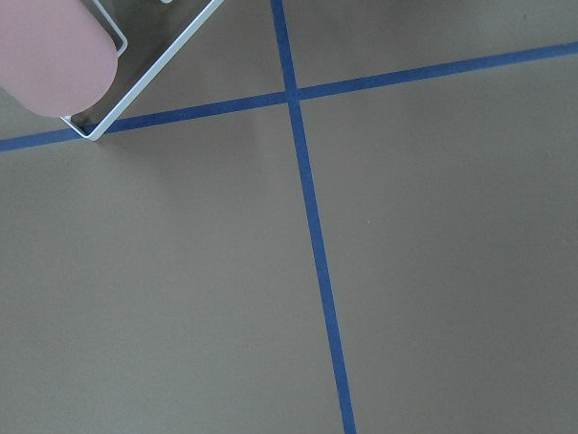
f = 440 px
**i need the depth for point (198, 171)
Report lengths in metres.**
0.373 m

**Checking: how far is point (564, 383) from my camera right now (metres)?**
0.377 m

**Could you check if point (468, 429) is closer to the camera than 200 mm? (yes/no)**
no

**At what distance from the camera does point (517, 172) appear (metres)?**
0.375 m

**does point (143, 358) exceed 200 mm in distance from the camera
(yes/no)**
yes

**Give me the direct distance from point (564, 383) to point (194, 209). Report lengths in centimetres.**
34.6 cm

